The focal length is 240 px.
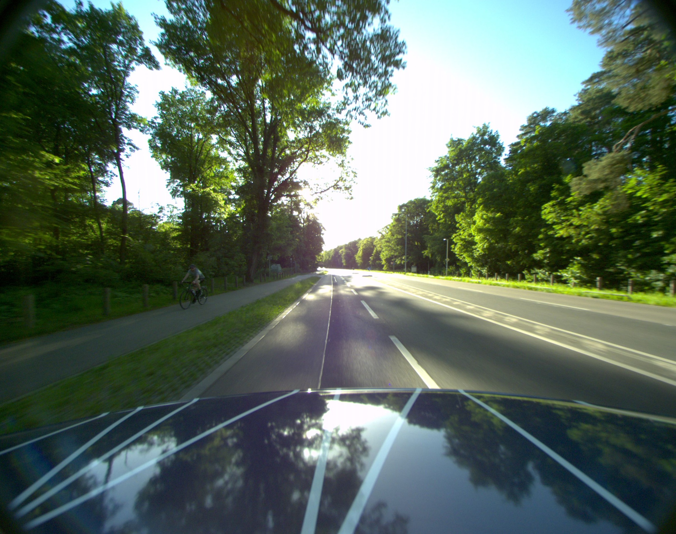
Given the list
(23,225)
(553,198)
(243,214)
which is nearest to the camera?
(23,225)

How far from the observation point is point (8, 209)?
5864mm

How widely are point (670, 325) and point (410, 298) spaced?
7592 mm

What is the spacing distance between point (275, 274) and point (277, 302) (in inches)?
934

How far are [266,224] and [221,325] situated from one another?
14600mm

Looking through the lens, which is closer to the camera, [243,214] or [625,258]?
[625,258]

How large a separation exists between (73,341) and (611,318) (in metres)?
14.3

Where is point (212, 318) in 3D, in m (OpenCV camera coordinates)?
(-4.21, 1.64, 7.91)

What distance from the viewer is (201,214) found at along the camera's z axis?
1098 inches

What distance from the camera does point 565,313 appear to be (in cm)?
773

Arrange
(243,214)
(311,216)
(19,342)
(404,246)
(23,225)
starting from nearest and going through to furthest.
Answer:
(19,342) → (23,225) → (243,214) → (404,246) → (311,216)

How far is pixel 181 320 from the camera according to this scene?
301 inches

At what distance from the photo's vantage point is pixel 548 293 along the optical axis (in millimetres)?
13153

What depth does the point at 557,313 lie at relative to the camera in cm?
781

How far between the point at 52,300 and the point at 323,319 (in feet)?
29.6

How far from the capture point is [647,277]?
38.6 ft

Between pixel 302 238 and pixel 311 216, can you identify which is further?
pixel 311 216

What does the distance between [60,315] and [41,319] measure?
411 mm

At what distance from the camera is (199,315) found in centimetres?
836

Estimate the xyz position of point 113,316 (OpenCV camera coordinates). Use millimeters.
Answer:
(-7096, 1478, 7442)

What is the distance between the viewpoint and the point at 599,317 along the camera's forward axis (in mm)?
7152

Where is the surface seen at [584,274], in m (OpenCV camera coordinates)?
(15.81, 0.31, 15.31)

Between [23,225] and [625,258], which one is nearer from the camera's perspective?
[23,225]
